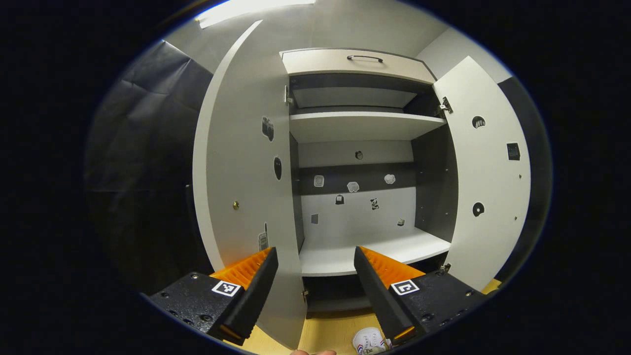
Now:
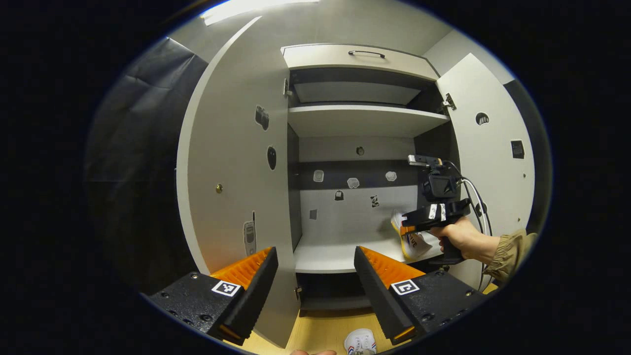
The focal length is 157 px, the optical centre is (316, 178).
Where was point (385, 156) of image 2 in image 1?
[384, 159]
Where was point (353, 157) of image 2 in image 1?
[352, 161]
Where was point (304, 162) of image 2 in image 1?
[305, 168]
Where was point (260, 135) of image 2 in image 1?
[266, 146]
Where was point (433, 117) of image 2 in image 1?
[430, 120]
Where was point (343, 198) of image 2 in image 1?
[343, 202]
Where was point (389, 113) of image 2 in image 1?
[387, 119]
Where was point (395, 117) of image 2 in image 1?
[393, 122]
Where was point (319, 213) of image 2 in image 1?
[320, 218]
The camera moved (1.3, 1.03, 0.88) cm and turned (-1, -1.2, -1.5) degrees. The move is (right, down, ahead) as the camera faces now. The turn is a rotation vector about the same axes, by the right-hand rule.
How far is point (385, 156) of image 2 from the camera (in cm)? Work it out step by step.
Match in image 1: (384, 159)
Lens distortion: small
With the camera's turn undone = (384, 159) rotated by (1, 1.2, 1.5) degrees = (389, 158)
Shift in x = 389 - 385 = 4 px, too small to triangulate
Estimated depth: about 56.8 cm
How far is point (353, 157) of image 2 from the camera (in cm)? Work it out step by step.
Match in image 1: (352, 161)
Lens distortion: small
With the camera's turn undone = (352, 161) rotated by (1, 1.2, 1.5) degrees = (356, 159)
Shift in x = 356 - 353 = 3 px, too small to triangulate
Estimated depth: about 57.7 cm
